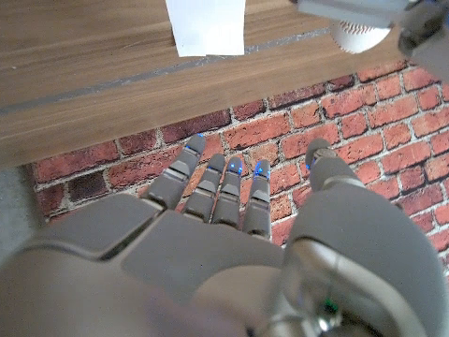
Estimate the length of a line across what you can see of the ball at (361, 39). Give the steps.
Real size ≈ 5.4 cm
Opposite edges: (332, 34), (379, 43)
Size in pixels = √((379 − 332)² + (43 − 34)²) = 48 px
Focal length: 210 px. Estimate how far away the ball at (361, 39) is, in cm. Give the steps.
Depth = focal length × real size / size in pixels = 210 × 5.4 / 48 = 23.6 cm
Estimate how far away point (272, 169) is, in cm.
58.0
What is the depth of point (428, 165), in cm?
66.4
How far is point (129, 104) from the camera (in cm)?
35.5
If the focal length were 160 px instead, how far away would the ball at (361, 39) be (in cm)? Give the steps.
Depth = focal length × real size / size in pixels = 160 × 5.4 / 48 = 18.0 cm
